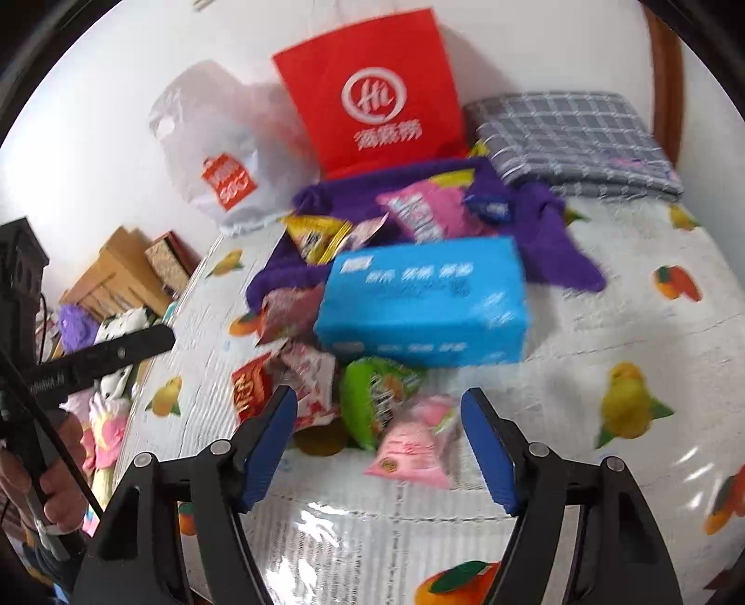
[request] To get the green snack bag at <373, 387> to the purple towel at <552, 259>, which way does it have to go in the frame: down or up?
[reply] up
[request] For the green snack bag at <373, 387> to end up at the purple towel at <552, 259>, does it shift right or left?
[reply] right
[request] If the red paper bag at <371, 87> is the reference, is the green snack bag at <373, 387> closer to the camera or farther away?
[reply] closer
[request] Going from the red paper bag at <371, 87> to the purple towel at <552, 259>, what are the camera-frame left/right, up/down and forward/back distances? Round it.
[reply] 17 cm right; 26 cm down; 7 cm back
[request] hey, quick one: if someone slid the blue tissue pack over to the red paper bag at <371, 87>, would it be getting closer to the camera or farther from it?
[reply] farther
